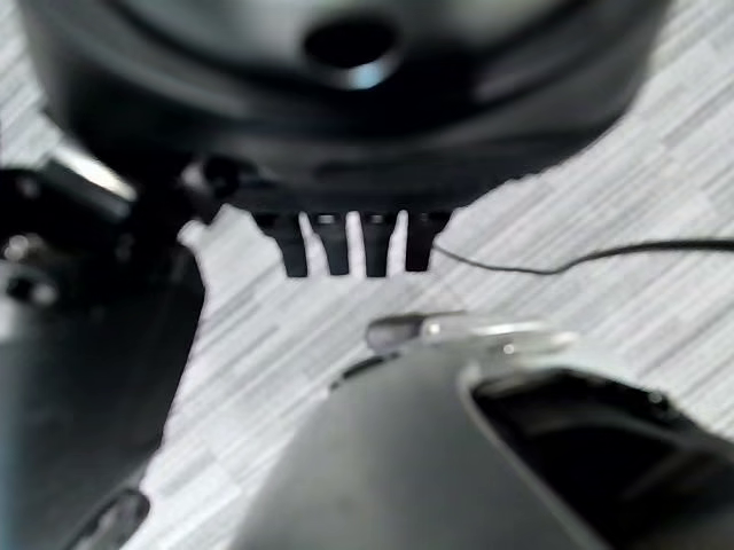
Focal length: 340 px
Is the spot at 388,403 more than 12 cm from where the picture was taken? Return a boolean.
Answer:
True
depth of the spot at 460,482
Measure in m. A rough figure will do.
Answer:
0.11 m.
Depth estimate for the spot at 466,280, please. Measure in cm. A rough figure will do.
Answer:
63 cm.
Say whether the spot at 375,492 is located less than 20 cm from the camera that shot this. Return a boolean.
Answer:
True
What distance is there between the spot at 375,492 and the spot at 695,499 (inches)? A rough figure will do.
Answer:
3 in.
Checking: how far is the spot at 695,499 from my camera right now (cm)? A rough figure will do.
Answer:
9 cm.
